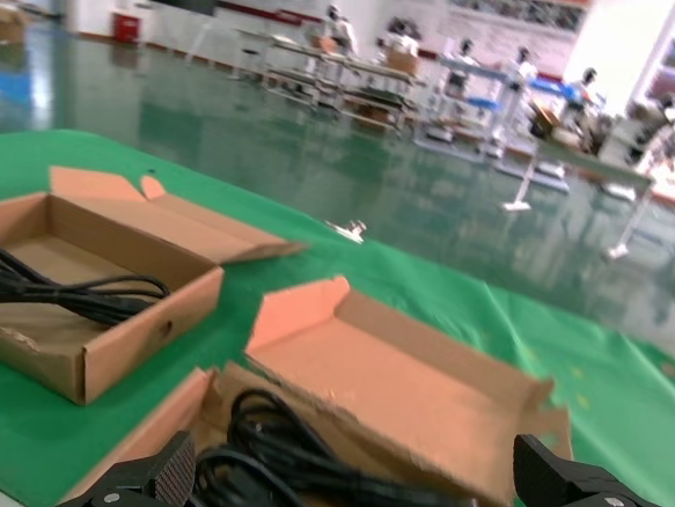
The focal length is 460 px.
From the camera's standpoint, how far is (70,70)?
4.431 meters

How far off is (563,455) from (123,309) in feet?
1.240

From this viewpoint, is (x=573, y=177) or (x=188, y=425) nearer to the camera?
(x=188, y=425)

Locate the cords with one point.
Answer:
[316, 477]

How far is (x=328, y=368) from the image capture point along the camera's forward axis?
406mm

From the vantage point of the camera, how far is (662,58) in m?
3.858

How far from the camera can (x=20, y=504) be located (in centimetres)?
27.2

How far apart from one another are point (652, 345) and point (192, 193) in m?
0.725

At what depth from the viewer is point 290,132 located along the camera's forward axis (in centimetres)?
409.5

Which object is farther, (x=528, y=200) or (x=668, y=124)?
(x=528, y=200)

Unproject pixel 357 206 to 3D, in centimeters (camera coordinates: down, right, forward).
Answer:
(-29.6, 12.4, 287.6)

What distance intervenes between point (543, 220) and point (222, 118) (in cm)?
280.2

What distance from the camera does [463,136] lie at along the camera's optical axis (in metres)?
4.657

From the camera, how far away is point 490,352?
1.693 ft

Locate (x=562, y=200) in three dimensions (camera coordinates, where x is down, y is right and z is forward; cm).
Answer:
(-44.5, 189.6, 380.6)

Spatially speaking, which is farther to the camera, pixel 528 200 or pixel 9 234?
pixel 528 200

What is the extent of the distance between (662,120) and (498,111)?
2046 mm

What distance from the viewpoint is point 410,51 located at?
447.0cm
